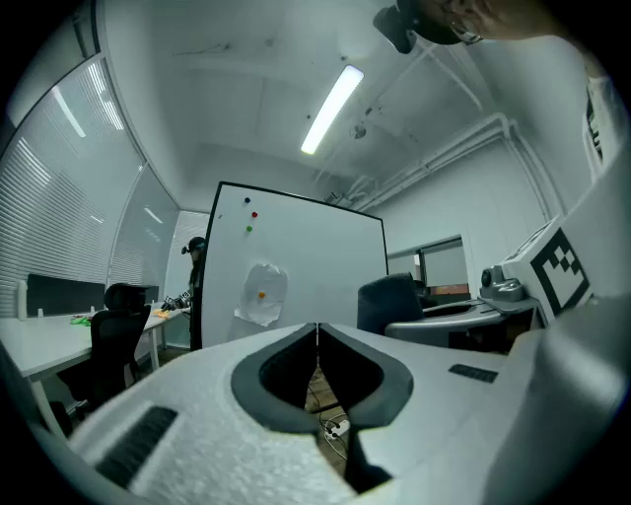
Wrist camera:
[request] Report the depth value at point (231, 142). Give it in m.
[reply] 2.25 m.
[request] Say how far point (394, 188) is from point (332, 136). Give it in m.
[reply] 1.46 m.
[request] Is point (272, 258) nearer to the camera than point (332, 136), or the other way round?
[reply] Point (272, 258).
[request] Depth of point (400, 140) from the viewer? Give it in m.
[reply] 2.05 m.
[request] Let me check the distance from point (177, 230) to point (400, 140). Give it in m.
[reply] 4.23 m.
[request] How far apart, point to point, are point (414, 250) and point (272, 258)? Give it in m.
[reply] 2.48 m.
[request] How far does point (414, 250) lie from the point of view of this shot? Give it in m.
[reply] 2.31 m.
